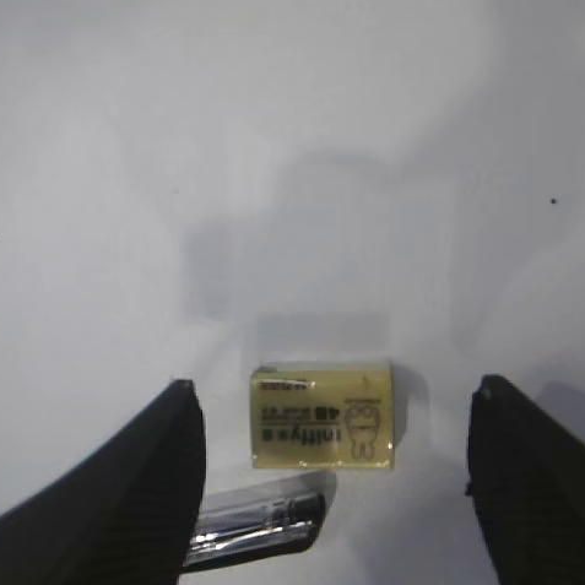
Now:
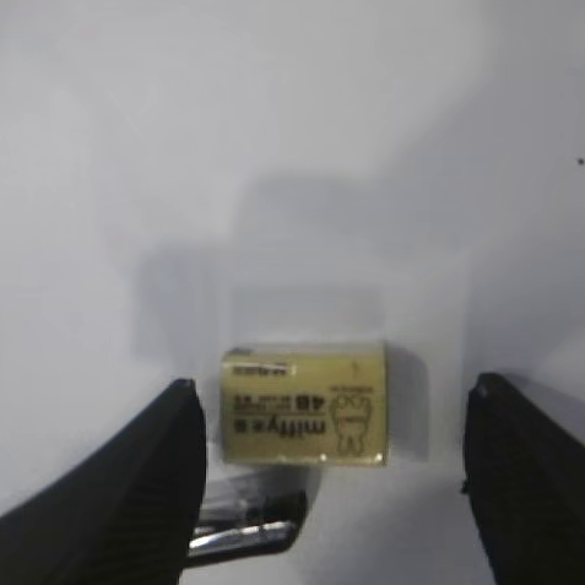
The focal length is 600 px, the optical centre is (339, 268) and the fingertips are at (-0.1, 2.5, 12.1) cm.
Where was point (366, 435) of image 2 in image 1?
[375, 442]
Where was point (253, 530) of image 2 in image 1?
[278, 530]
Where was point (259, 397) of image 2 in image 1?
[283, 409]
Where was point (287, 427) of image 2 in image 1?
[308, 435]
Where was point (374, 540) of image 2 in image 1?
[385, 539]
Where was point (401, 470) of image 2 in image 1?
[407, 475]
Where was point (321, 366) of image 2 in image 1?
[336, 380]
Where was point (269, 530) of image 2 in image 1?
[292, 530]
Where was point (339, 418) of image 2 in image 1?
[352, 427]
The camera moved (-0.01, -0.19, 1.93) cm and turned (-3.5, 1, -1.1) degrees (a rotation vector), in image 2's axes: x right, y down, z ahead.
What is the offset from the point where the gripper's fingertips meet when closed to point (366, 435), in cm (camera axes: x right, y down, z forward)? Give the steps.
Match in image 1: (375, 442)
Lens distortion: small
Corrected for the turn = (375, 442) rotated by (3.5, -1, 1.1) degrees = (361, 403)
Parallax in y = 403 - 435 = -32 px
Pixels from centre = 403 - 268 = 135 px
Depth = (focal length * move down - pixels from centre * move ahead) / parallax = (600 * (-0.19) - 135 * 1.93) / (-32) = (-114 - 260.55) / (-32) = -374.55 / (-32) = 11.7 cm
Right of the camera = (x - centre x) * depth / focal length = (366 - 339) * 11.7 / 600 = 0.5 cm
Down from the camera = (y - centre y) * depth / focal length = (435 - 268) * 11.7 / 600 = 3.3 cm
Offset = (right, down, depth) - fingertips = (0.5, 3.3, 11.7) - (-0.1, 2.5, 12.1) = (0.6, 0.8, -0.4) cm
Between the fingers? yes
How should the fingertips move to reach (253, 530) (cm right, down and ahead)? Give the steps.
Match in image 1: (278, 530)
Lens distortion: small
Corrected for the turn = (278, 530) rotated by (3.5, -1, 1.1) degrees = (264, 487)
Parallax in y = 487 - 530 = -43 px
Pixels from centre = 487 - 268 = 219 px
Depth = (focal length * move down - pixels from centre * move ahead) / parallax = (600 * (-0.19) - 219 * 1.93) / (-43) = (-114 - 422.67) / (-43) = -536.67 / (-43) = 12.5 cm
Right of the camera = (x - centre x) * depth / focal length = (253 - 339) * 12.5 / 600 = -1.8 cm
Down from the camera = (y - centre y) * depth / focal length = (530 - 268) * 12.5 / 600 = 5.5 cm
Offset = (right, down, depth) - fingertips = (-1.8, 5.5, 12.5) - (-0.1, 2.5, 12.1) = (-1.7, 3.0, 0.4) cm
Between the fingers? no
